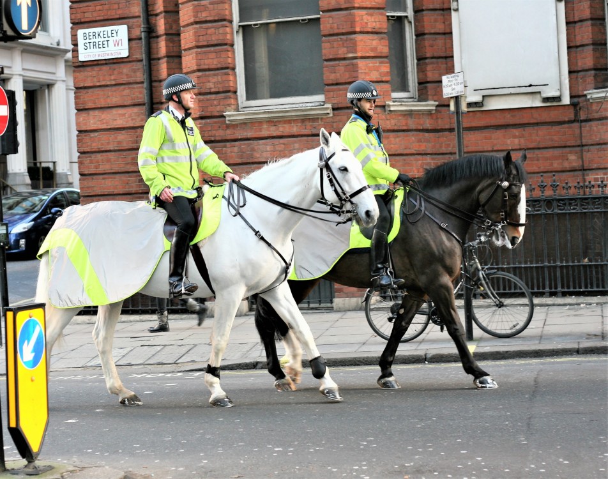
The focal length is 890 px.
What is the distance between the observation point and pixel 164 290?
8180 mm

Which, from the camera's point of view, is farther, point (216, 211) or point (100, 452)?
point (216, 211)

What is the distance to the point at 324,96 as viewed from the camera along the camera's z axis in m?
14.6

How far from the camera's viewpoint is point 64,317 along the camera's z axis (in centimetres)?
830

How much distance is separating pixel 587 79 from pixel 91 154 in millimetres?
8575

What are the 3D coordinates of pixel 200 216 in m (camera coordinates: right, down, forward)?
(-0.93, -0.20, 8.05)

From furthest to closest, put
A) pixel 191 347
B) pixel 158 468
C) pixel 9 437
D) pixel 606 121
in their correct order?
1. pixel 606 121
2. pixel 191 347
3. pixel 9 437
4. pixel 158 468

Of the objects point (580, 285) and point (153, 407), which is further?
point (580, 285)

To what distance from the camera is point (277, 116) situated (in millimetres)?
14461

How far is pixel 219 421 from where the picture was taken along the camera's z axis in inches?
289

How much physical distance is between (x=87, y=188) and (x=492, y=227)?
9.36 m

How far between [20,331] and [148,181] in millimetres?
2768

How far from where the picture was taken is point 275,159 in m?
8.41

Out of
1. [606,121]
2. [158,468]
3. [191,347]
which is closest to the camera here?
[158,468]

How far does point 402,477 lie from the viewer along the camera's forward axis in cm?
548

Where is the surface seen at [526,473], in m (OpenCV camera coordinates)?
(1.35, 1.42, 5.43)

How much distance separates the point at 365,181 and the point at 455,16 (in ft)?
26.6

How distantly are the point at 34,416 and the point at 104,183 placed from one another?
10599 mm

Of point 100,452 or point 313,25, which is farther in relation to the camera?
point 313,25

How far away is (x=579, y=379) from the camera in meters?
8.28

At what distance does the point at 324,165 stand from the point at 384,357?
2.20 metres

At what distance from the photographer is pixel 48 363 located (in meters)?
7.89

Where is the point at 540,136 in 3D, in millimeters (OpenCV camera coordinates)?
(3838, -1663, 14500)
